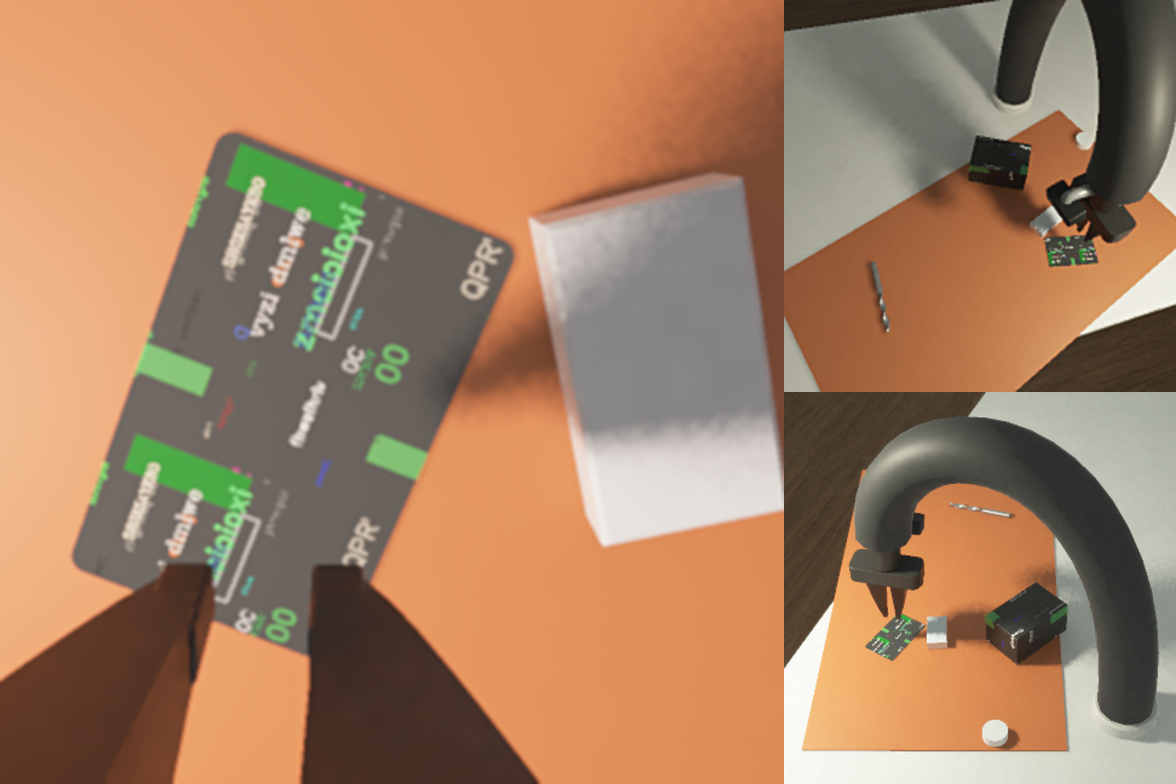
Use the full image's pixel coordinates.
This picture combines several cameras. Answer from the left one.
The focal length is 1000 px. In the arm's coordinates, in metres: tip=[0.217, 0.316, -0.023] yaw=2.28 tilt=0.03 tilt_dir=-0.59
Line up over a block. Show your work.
Block: at (663, 358)
Where the gripper would land: (295, 460)
Offset right in the image ≈ 0.059 m
Offset up in the image ≈ 0.023 m
Image right, in the arm's axes = (cos(yaw), sin(yaw)) = (cos(2.28), sin(2.28)) = (-0.651, 0.759)
Image up, in the arm's axes = (-sin(yaw), cos(yaw)) = (-0.759, -0.651)
Move = offset right × image right + offset up × image up = 0.059 × (-0.651, 0.759) + 0.023 × (-0.759, -0.651) = (-0.056, 0.030) m
Target = tip + move = (0.217, 0.316) + (-0.056, 0.030) = (0.161, 0.346) m
Length of the move = √((-0.056)² + 0.030²) = 0.064 m
Lined up before the move (within 0.02 m)? 0.064 ≥ 0.02, so no
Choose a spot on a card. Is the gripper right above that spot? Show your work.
Card: at (288, 384)
Where the gripper would land: (295, 460)
Offset right in the image ≈ -0.001 m
Offset up in the image ≈ 0.014 m
Image right, in the arm's axes = (cos(yaw), sin(yaw)) = (cos(2.28), sin(2.28)) = (-0.651, 0.759)
Image up, in the arm's axes = (-sin(yaw), cos(yaw)) = (-0.759, -0.651)
Move = offset right × image right + offset up × image up = -0.001 × (-0.651, 0.759) + 0.014 × (-0.759, -0.651) = (-0.010, -0.010) m
Target = tip + move = (0.217, 0.316) + (-0.010, -0.010) = (0.207, 0.306) m
Length of the move = √((-0.010)² + (-0.010)²) = 0.014 m
Lined up (within 0.02 m)? 0.014 < 0.02, so yes
